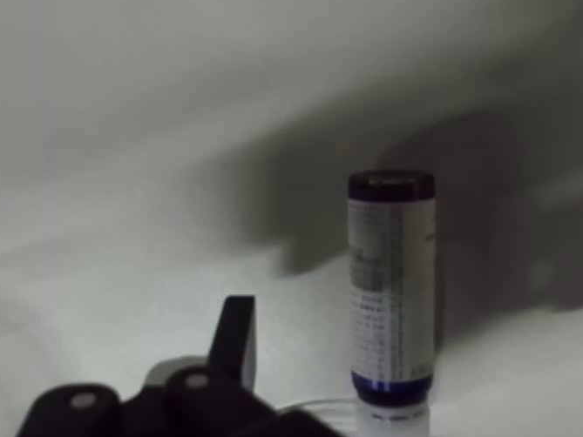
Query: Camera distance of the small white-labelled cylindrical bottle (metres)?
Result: Roughly 0.177 metres.
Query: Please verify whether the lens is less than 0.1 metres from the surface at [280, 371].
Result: No.
